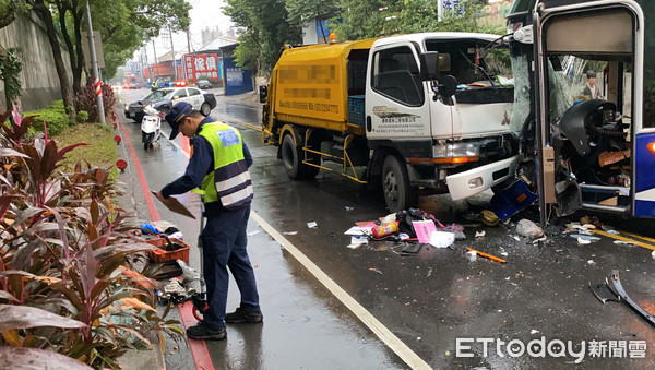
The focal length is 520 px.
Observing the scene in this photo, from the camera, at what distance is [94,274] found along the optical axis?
101 inches

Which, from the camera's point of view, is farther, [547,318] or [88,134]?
[88,134]

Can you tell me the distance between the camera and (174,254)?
5230mm

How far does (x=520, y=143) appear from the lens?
667cm

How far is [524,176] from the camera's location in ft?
21.8

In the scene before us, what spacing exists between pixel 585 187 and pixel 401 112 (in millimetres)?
2465

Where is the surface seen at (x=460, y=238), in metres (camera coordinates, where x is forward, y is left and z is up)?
(6.46, -1.63, -0.66)

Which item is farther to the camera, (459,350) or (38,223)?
(459,350)

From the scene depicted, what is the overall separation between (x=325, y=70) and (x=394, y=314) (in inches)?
208

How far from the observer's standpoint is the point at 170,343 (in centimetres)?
418

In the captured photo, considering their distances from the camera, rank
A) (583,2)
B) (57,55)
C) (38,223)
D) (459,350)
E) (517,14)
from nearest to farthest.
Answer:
(38,223), (459,350), (583,2), (517,14), (57,55)

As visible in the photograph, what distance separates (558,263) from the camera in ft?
18.3

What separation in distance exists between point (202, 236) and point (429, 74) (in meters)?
3.54

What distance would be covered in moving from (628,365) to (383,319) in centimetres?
183

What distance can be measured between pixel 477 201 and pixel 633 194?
290 centimetres

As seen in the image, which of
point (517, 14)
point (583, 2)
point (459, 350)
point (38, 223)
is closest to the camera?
point (38, 223)

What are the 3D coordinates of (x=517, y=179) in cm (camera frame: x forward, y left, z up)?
(680, -247, 7)

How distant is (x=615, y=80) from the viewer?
7082mm

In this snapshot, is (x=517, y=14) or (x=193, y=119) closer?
(x=193, y=119)

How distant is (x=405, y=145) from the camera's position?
7.10 meters

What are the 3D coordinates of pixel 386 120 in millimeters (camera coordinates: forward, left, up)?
(7402, -841, 910)

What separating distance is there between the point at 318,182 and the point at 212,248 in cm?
636

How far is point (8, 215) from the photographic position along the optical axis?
141 inches
